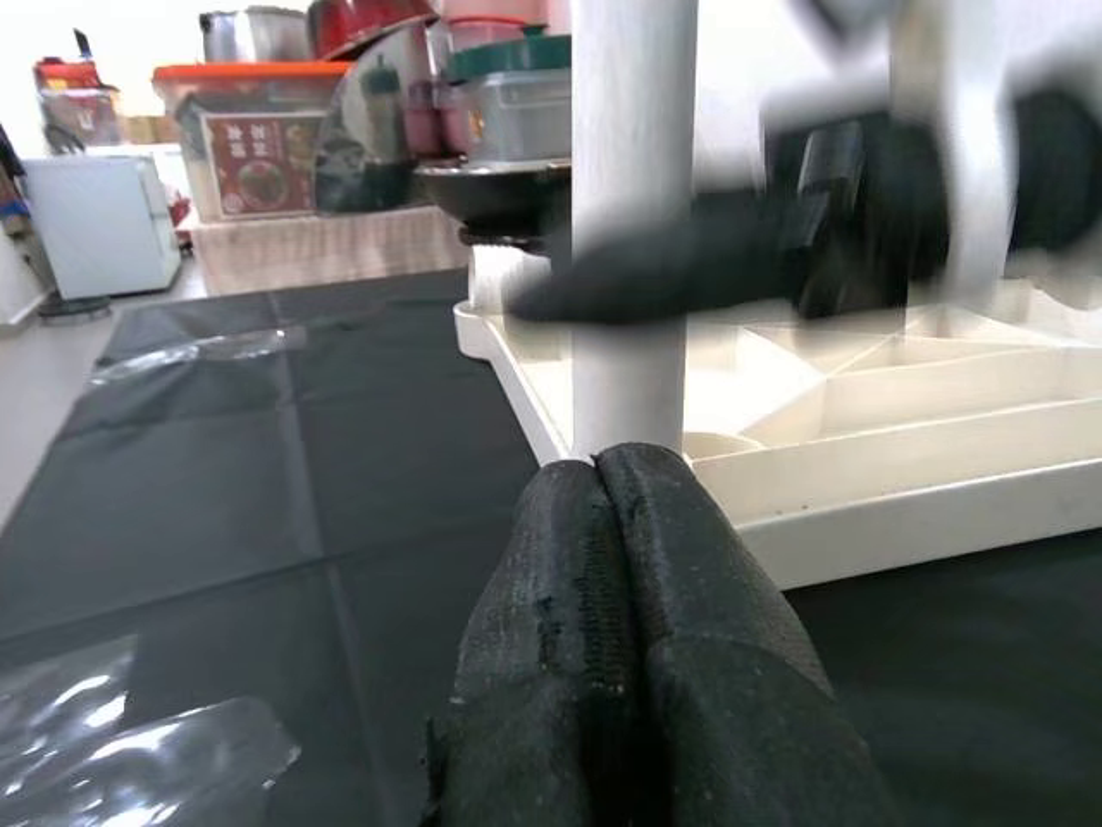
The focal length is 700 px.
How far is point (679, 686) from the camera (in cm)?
5.8
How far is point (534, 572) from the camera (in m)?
0.068
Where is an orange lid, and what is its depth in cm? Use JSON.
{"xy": [190, 73], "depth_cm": 109.5}
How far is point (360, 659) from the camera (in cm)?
25.3
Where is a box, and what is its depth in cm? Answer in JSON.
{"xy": [247, 119], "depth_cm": 113.6}
